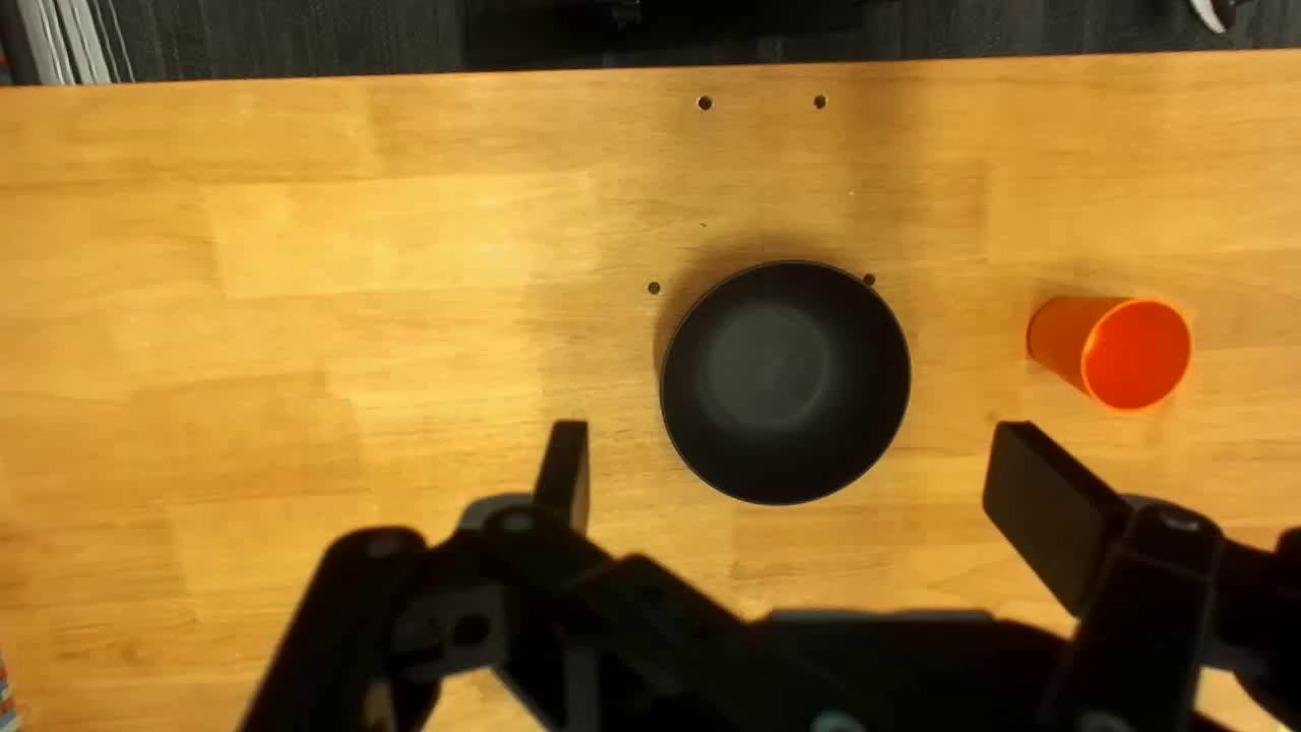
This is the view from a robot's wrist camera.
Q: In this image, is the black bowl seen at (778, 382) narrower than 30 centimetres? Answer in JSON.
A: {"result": true}
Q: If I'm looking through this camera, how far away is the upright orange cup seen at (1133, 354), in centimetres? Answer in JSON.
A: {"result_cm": 55.4}
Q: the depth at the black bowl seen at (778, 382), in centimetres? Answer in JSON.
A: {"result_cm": 56.4}
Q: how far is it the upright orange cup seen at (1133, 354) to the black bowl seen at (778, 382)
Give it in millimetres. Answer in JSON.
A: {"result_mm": 263}
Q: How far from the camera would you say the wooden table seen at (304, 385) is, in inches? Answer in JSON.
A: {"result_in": 21.7}
